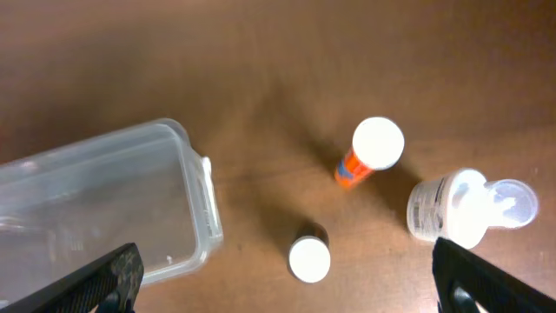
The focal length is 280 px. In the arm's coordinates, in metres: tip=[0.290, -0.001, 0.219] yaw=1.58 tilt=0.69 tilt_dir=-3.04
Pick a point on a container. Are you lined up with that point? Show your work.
Container: at (373, 155)
Where the gripper would land if it went straight down: (291, 238)
Gap right in the picture ≈ 0.061 m
Gap up in the picture ≈ 0.059 m
Picture right, in the arm's axes = (cos(yaw), sin(yaw)) = (cos(1.58), sin(1.58)) = (-0.009, 1.000)
Picture up, in the arm's axes = (-sin(yaw), cos(yaw)) = (-1.000, -0.009)
Move = gap right · picture right + gap up · picture up = 0.061 · (-0.009, 1.000) + 0.059 · (-1.000, -0.009) = (-0.060, 0.060) m
New position = tip + move = (0.290, -0.001) + (-0.060, 0.060) = (0.230, 0.059) m
Length of the move = √((-0.060)² + 0.060²) = 0.085 m
Lined up (within 0.02 m)? 0.085 ≥ 0.02, so no
